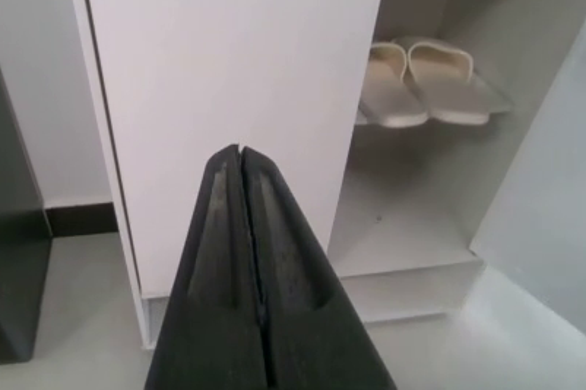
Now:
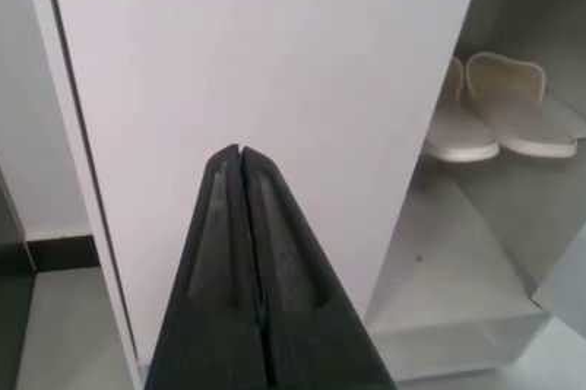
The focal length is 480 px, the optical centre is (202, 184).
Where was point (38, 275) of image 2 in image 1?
[54, 240]
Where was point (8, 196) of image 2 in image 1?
[30, 168]
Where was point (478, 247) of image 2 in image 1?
[429, 209]
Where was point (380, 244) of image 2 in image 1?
[332, 193]
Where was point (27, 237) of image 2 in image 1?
[45, 205]
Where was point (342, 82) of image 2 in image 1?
[290, 60]
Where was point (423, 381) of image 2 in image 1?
[384, 325]
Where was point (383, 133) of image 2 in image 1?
[325, 100]
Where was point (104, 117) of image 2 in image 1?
[116, 86]
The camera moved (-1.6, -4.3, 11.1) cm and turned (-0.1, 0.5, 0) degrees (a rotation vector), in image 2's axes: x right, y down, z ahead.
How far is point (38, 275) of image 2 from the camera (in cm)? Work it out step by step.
Same point in image 1: (54, 240)
Lens distortion: small
With the camera's turn undone = (54, 240) rotated by (0.1, -0.5, 0) degrees = (49, 239)
Parallax in y = 239 - 275 = -36 px
Pixels from centre = 239 - 184 = 55 px
Depth = (focal length * move down - pixels from centre * move ahead) / parallax = (480 * (-4.3) - 55 * 11.1) / (-36) = (-2064 - 610.5) / (-36) = -2674.5 / (-36) = 74.3 cm
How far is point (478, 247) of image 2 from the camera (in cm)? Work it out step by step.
Same point in image 1: (429, 209)
Lens distortion: small
With the camera's turn undone = (429, 209) rotated by (0.1, -0.5, 0) degrees = (424, 208)
Parallax in x = 424 - 478 = -54 px
Pixels from centre = 424 - 202 = 222 px
Depth = (focal length * move right - pixels from centre * move ahead) / parallax = (480 * (-1.6) - 222 * 11.1) / (-54) = (-768 - 2464.2) / (-54) = -3232.2 / (-54) = 59.9 cm
